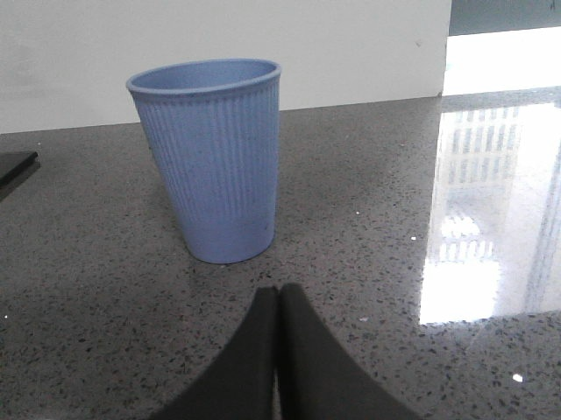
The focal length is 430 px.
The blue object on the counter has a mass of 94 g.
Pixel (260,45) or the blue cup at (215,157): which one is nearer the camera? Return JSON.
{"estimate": "blue cup at (215,157)"}

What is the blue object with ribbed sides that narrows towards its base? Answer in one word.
Cup

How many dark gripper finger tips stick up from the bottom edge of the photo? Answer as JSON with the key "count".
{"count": 2}

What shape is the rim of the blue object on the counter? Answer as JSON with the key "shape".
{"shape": "round"}

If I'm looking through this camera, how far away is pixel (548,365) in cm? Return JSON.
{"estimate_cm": 18.0}

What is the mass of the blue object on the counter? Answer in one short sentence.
The blue object has a mass of 94 g.

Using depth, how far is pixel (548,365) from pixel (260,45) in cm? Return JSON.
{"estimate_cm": 44.8}

